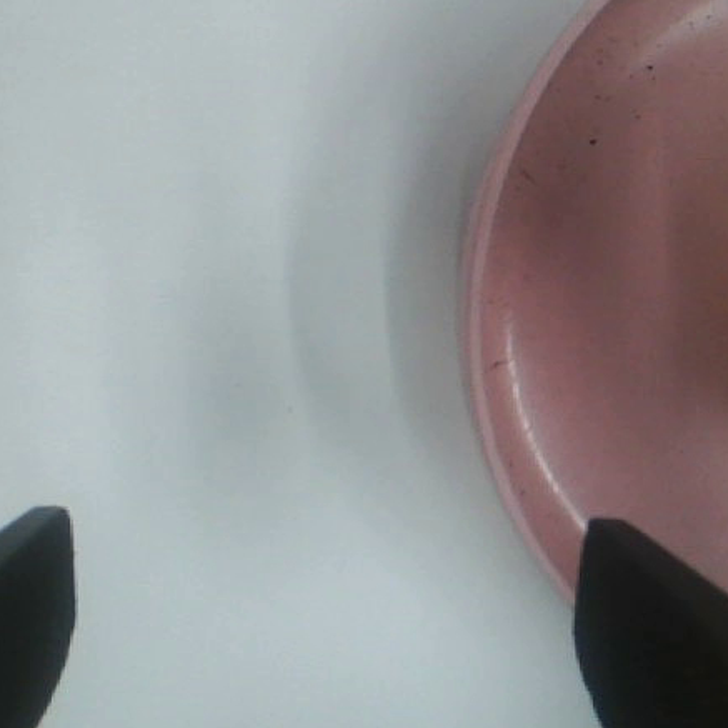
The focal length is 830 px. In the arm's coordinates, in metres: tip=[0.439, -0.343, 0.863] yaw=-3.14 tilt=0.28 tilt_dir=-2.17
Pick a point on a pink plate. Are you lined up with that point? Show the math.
Pink plate: at (633, 402)
Where the gripper would land: (281, 450)
Offset right in the picture ≈ 0.094 m
Offset up in the picture ≈ 0.013 m
Picture right, in the arm's axes = (cos(yaw), sin(yaw)) = (cos(-3.14), sin(-3.14)) = (-1.000, -0.002)
Picture up, in the arm's axes = (-sin(yaw), cos(yaw)) = (0.002, -1.000)
Move = offset right × picture right + offset up × picture up = 0.094 × (-1.000, -0.002) + 0.013 × (0.002, -1.000) = (-0.094, -0.013) m
Goal = tip + move = (0.439, -0.343) + (-0.094, -0.013) = (0.345, -0.356) m
Distance to move = √((-0.094)² + (-0.013)²) = 0.095 m
Lined up (within 0.02 m)? 0.095 ≥ 0.02, so no
